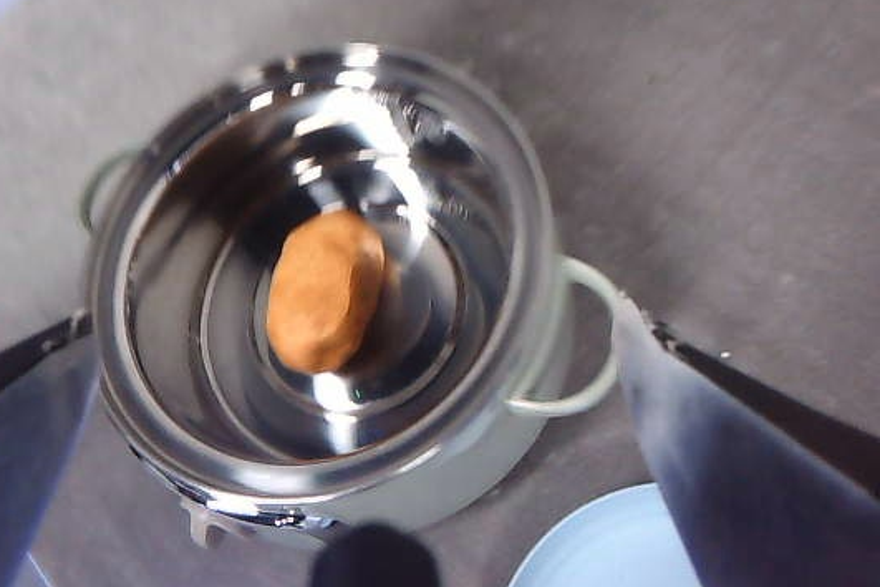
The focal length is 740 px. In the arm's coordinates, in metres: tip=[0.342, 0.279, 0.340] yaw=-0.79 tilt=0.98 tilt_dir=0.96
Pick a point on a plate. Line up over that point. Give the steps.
Plate: at (620, 539)
Going straight down, the gripper lands at: (505, 565)
Offset right in the image ≈ 0.059 m
Offset up in the image ≈ 0.009 m
Image right, in the arm's axes = (cos(yaw), sin(yaw)) = (cos(-0.79), sin(-0.79)) = (0.704, -0.710)
Image up, in the arm's axes = (-sin(yaw), cos(yaw)) = (0.710, 0.704)
Move = offset right × image right + offset up × image up = 0.059 × (0.704, -0.710) + 0.009 × (0.710, 0.704) = (0.048, -0.036) m
Target = tip + move = (0.342, 0.279) + (0.048, -0.036) = (0.390, 0.243) m
Length of the move = √(0.048² + (-0.036)²) = 0.060 m
Lined up before moving (within 0.02 m)? 0.060 ≥ 0.02, so no
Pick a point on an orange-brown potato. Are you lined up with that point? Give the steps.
Orange-brown potato: at (328, 269)
Going straight down, the gripper lands at: (505, 565)
Offset right in the image ≈ -0.069 m
Offset up in the image ≈ 0.125 m
Image right, in the arm's axes = (cos(yaw), sin(yaw)) = (cos(-0.79), sin(-0.79)) = (0.704, -0.710)
Image up, in the arm's axes = (-sin(yaw), cos(yaw)) = (0.710, 0.704)
Move = offset right × image right + offset up × image up = -0.069 × (0.704, -0.710) + 0.125 × (0.710, 0.704) = (0.040, 0.137) m
Target = tip + move = (0.342, 0.279) + (0.040, 0.137) = (0.382, 0.416) m
Length of the move = √(0.040² + 0.137²) = 0.143 m
Lined up (within 0.02 m)? 0.143 ≥ 0.02, so no
